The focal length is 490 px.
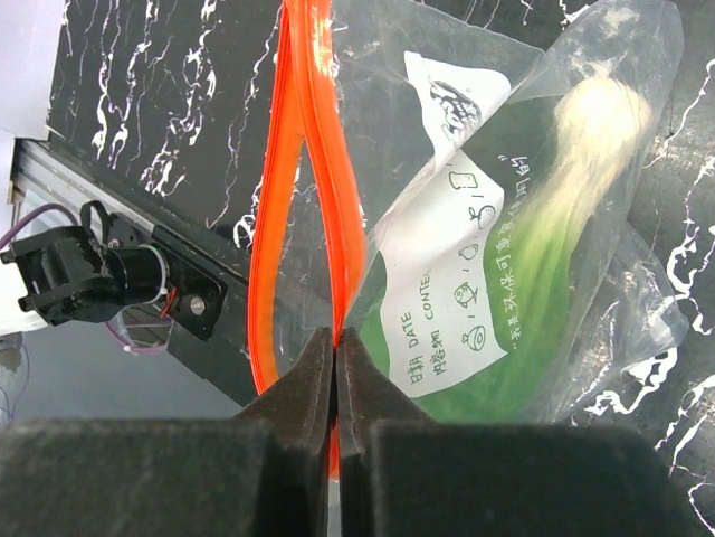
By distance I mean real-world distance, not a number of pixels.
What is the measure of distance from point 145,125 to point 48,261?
198mm

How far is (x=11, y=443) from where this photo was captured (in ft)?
0.106

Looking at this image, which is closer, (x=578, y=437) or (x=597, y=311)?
(x=578, y=437)

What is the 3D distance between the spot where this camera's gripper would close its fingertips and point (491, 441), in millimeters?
116

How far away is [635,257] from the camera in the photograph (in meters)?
0.317

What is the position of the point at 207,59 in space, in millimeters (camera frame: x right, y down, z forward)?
(-151, -208, 480)

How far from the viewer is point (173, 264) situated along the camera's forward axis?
51.9 cm

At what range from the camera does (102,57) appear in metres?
0.560

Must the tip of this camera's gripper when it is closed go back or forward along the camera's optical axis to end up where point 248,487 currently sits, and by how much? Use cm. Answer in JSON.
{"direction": "back", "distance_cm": 11.6}

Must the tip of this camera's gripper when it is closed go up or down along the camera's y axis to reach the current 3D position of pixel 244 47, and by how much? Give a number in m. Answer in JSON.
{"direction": "up", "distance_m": 0.230}

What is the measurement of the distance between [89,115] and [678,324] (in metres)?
0.637

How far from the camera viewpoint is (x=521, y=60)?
1.079ft

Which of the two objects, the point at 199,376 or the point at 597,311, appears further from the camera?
the point at 199,376

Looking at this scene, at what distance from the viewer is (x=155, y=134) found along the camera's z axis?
1.723ft

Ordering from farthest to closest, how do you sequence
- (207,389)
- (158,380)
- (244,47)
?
(158,380) → (207,389) → (244,47)

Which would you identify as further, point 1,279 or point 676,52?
point 1,279

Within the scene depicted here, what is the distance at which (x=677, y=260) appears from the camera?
0.307 meters

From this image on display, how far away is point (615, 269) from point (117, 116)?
0.536 metres

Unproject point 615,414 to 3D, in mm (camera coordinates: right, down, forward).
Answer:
(174, 99, 330)

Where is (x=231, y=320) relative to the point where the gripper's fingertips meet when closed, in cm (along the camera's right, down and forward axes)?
(-12.3, 3.3, 34.6)

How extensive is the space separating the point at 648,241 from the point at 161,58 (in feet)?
1.601

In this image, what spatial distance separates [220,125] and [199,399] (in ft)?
0.965

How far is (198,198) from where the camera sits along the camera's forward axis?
502 mm

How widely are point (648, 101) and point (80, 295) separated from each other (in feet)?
1.503

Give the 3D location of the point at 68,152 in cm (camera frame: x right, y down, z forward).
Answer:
(-37.5, -15.0, 61.3)

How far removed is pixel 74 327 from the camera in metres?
0.636

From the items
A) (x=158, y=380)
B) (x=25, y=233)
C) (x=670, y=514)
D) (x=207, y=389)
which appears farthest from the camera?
(x=25, y=233)
